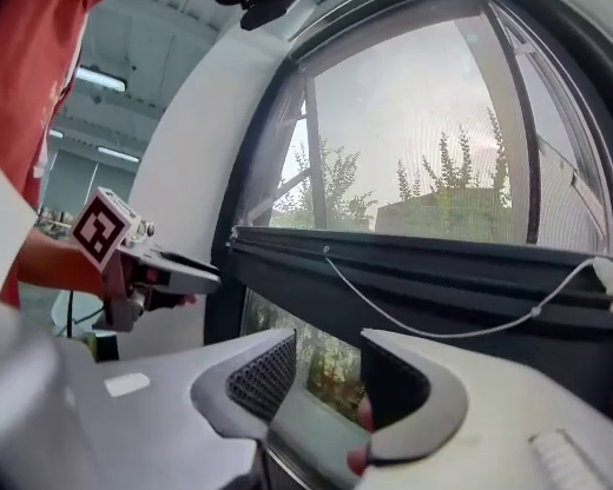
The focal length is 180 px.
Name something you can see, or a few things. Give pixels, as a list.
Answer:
- thin white cord (455, 333)

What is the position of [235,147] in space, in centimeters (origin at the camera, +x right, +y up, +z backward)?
(-21.8, 28.9, -48.9)

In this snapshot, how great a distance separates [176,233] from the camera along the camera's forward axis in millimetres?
413

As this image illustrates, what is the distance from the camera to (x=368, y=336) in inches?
3.36

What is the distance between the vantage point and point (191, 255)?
1.466 feet

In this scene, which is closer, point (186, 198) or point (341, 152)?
point (186, 198)

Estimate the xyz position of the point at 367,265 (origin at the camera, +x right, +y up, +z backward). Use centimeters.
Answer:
(6.5, -2.3, -18.7)

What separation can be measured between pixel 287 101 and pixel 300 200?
37.2 centimetres

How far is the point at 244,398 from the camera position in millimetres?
70

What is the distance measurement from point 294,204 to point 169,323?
54.7 centimetres

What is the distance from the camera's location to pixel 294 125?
1.982ft

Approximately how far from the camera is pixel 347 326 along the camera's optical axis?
0.658 feet

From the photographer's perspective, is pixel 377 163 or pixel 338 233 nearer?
pixel 338 233

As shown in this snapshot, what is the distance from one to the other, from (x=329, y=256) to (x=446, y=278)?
5.27 inches

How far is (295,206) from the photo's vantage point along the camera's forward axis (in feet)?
2.14

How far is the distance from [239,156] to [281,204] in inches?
8.07

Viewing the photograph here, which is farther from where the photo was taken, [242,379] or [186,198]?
[186,198]

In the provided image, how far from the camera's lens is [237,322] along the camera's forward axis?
556 millimetres
